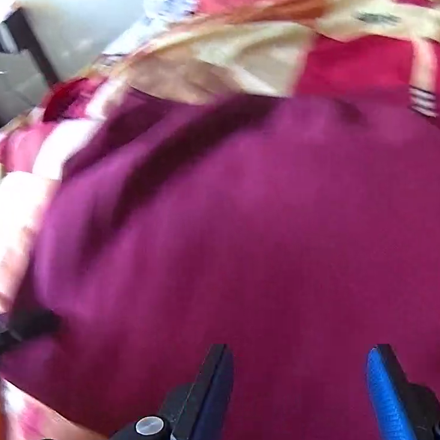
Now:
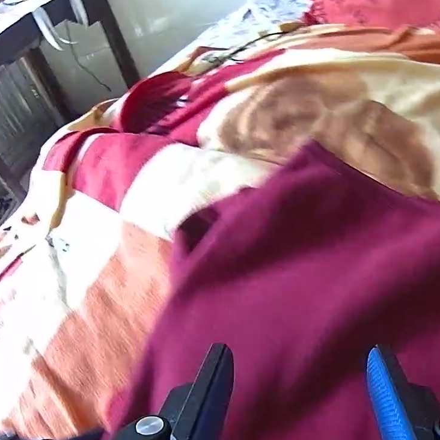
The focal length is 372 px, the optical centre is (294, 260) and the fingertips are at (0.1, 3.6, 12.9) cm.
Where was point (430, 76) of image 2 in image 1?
[246, 33]
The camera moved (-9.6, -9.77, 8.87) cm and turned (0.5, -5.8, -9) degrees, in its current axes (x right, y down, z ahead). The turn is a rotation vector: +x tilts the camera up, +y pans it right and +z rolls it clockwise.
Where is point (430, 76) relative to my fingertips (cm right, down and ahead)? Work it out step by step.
In image 1: (246, 33)
Lens distortion: too large to triangulate
Depth by eye ≈ 27.5 cm
Right of the camera ≈ 11.7 cm
Down from the camera ≈ -15.8 cm
Offset = (right, down, depth) − fingertips = (11.7, -15.8, 27.5) − (0.1, 3.6, 12.9) = (11.6, -19.4, 14.6) cm
Would the fingertips close on that exact spot? no
